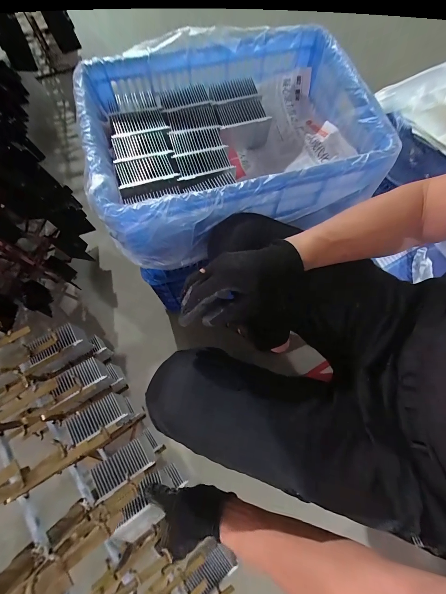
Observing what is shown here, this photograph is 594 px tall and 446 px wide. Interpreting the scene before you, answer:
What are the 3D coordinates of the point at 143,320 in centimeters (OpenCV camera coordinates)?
(-27.4, 8.2, 88.5)

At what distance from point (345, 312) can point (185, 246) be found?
0.275 m

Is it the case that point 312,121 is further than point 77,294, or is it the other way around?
point 77,294

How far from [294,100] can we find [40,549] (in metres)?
0.891

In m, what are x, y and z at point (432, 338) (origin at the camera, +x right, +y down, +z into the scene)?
(0.269, 0.053, 0.329)

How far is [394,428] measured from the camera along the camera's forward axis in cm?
31.6

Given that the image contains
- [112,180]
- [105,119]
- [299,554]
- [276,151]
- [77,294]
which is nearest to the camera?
[299,554]

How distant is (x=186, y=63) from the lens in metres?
0.470

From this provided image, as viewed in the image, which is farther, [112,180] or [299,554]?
[112,180]

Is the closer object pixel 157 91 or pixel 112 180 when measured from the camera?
pixel 112 180

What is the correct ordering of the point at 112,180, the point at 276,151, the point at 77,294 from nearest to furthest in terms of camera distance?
the point at 112,180 → the point at 276,151 → the point at 77,294

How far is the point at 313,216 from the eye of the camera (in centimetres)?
47.4

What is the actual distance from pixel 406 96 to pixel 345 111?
0.474m

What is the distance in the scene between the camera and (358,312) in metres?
0.378

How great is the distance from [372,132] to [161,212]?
1.244 ft

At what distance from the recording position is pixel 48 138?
1.092m

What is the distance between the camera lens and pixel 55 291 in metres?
0.877

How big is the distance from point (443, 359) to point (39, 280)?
1.052m

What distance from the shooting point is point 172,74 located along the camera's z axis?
49.4cm

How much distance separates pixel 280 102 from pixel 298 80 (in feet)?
0.174

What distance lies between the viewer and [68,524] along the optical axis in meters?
0.398

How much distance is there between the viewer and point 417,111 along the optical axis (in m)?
0.788

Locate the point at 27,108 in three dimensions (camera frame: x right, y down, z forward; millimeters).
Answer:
(-789, -760, 1034)
